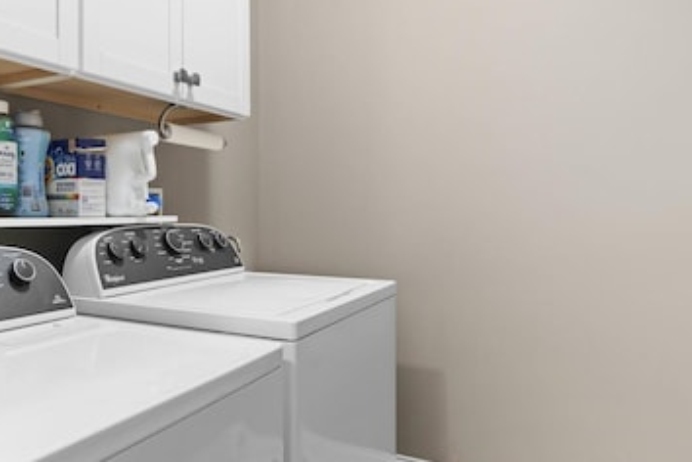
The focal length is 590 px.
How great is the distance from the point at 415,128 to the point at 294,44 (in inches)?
27.2

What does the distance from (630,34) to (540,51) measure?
0.89ft

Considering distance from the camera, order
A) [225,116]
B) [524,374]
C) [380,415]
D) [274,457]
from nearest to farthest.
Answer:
[274,457]
[380,415]
[225,116]
[524,374]

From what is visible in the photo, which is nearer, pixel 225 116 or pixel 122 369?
pixel 122 369

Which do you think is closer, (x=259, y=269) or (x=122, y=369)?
(x=122, y=369)

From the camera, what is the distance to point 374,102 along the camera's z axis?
8.28 feet

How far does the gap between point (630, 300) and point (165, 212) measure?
5.40 ft

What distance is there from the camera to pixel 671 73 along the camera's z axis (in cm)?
214

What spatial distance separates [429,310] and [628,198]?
784 millimetres

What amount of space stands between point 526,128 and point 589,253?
494 millimetres

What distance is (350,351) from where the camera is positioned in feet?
4.56

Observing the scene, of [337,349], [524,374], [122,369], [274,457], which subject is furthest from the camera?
[524,374]

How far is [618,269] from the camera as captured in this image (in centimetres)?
221

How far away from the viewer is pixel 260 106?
8.91ft

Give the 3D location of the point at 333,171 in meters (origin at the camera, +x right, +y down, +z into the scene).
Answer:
(-0.07, -0.26, 2.59)

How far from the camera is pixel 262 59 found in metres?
2.73

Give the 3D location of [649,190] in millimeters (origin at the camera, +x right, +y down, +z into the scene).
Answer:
(979, -131, 2170)

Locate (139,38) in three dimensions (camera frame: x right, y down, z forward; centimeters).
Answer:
(-52, -49, 143)

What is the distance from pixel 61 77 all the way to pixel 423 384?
5.91 feet

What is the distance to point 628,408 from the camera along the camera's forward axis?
2.21 meters

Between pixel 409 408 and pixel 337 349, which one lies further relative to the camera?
pixel 409 408

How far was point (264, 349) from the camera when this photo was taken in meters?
1.03

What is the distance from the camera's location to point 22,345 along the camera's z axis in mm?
941
